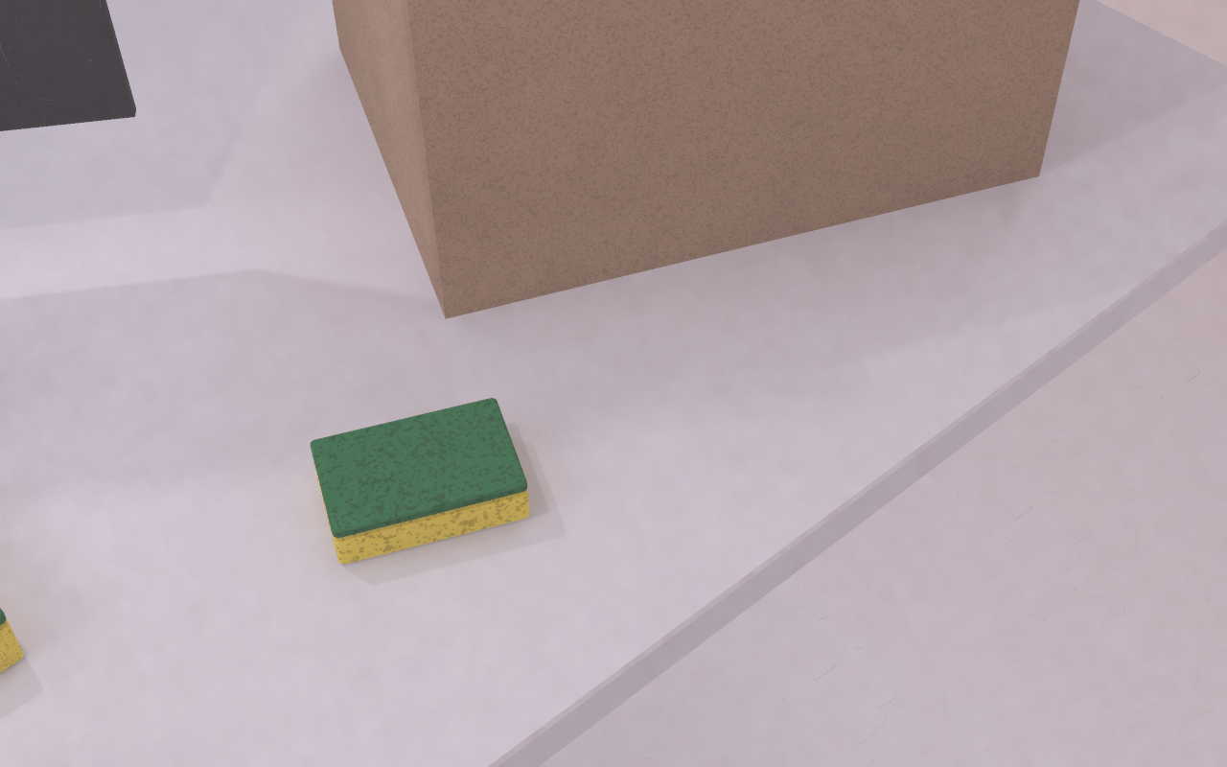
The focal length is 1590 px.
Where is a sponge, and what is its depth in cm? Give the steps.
Location: (419, 479)
Endpoints: (324, 503), (516, 455)
Span in pixels = sqrt((516 - 324)**2 + (503 - 455)**2) = 198 px
Physical span ~ 10.2 cm
Distance from the camera = focal length * physical span / span in pixels = 1590 * 10.2 / 198 = 81.9 cm
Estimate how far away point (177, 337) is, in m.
0.944
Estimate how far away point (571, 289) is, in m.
0.969
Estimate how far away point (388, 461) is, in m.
0.835
